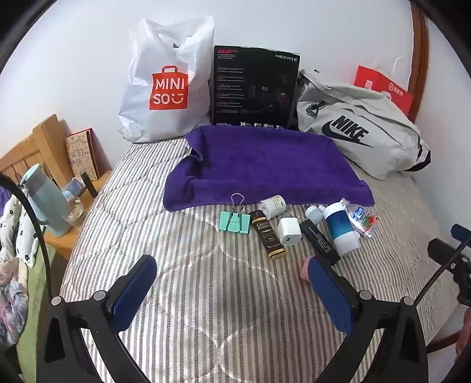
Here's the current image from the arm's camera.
If you ran np.fliplr on the photo, which side would the blue-and-white cylinder located at 343,228 appear on, left or right?
[A] right
[B] left
=> [B] left
Suppose the blue-and-white cylinder located at 343,228 leans over sideways onto the small white tube located at 272,205. Which side of the blue-and-white cylinder located at 343,228 should be propped, right or left, camera's view?
[A] right
[B] left
=> [B] left
